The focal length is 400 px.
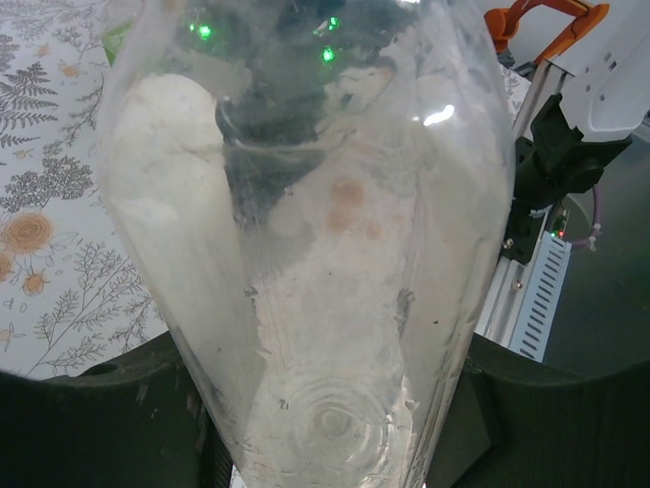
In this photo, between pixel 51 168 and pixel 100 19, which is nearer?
pixel 51 168

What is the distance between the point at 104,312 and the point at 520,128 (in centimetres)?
59.2

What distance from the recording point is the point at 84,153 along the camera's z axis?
0.424 metres

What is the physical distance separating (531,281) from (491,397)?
0.465m

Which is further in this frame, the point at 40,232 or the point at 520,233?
the point at 520,233

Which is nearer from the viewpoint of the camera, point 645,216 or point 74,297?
point 74,297

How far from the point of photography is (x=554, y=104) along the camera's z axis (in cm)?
39.9

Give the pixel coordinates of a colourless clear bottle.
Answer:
(325,265)

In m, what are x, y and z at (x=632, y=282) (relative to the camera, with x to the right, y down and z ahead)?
(0.401, 0.048, 0.507)

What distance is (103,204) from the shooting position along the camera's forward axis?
0.403 meters

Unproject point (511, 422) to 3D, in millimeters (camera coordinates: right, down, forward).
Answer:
(29, 27, 60)

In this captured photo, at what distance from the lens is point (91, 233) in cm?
38.8

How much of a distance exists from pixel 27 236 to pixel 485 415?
0.436 m

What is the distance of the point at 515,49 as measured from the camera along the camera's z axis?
2.255 ft

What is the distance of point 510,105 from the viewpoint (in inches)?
23.76

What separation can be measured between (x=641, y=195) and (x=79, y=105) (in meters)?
0.765

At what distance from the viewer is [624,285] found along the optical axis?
19.76 inches

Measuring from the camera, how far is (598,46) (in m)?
0.626
